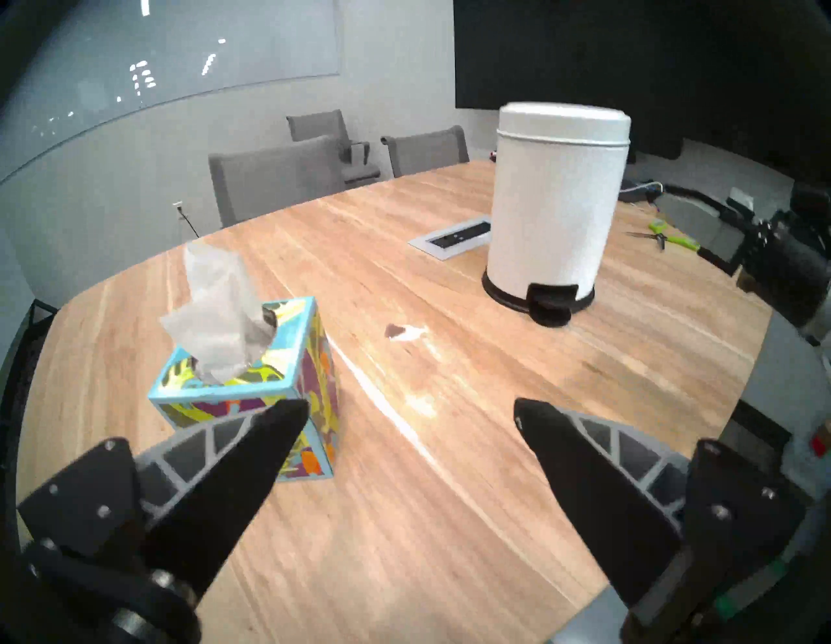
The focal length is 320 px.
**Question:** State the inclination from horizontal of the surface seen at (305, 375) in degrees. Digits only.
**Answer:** 87

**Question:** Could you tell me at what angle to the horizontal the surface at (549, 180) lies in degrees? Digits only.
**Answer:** 90

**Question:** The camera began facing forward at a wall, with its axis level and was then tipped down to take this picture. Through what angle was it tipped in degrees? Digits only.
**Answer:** 38

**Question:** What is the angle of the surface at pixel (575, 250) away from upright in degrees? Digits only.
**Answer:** 1

